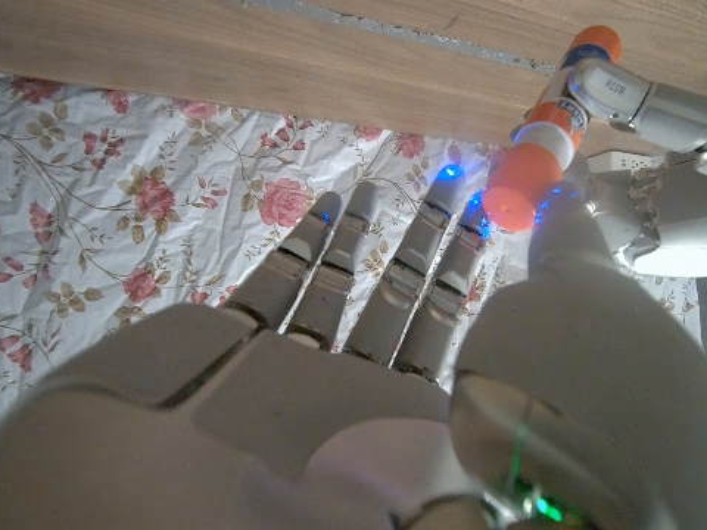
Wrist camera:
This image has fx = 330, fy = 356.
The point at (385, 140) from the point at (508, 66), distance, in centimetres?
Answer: 26.7 centimetres
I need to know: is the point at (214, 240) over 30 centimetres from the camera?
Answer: yep
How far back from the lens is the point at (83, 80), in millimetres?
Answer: 519 millimetres
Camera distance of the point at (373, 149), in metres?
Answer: 0.635 metres
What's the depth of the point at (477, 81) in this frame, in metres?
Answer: 0.454 metres
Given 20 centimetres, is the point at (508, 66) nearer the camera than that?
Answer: nope
